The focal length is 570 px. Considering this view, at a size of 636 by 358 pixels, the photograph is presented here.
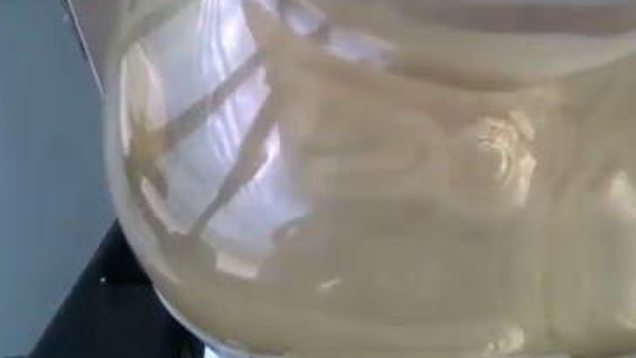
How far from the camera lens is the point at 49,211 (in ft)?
3.379

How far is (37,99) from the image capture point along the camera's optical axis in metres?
1.138

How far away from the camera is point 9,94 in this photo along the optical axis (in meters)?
1.140

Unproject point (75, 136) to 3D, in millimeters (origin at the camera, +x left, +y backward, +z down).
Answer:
(476, -1105, -85)

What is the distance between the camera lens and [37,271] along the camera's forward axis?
977 millimetres

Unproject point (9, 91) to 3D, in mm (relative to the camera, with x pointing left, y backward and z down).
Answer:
(632, -1145, -181)

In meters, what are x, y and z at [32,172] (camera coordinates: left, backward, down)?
(0.538, -1.064, -0.013)

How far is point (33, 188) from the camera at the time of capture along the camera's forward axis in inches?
41.33

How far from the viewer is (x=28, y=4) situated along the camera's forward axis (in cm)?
125.4

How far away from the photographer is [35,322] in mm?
945

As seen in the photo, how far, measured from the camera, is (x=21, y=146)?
1088 millimetres

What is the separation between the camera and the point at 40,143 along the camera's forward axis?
1.092 m
